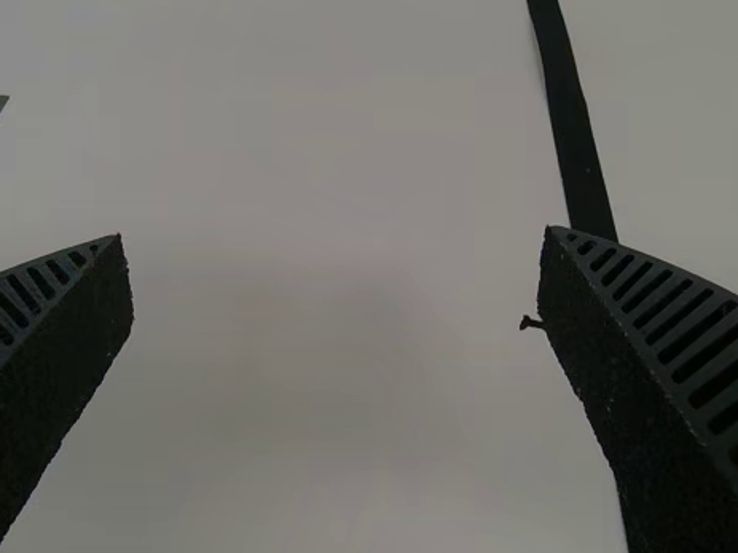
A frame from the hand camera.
In camera coordinates, the table at <308, 113> has a depth of 397 mm.
Between the black strip at <565, 96> and the point at <729, 172>, the distance is 109 mm.
The depth of the black strip at <565, 96> is 401 mm.
In the depth comparison of the point at <435, 333> and the point at <47, 427>, the closer one is the point at <47, 427>.
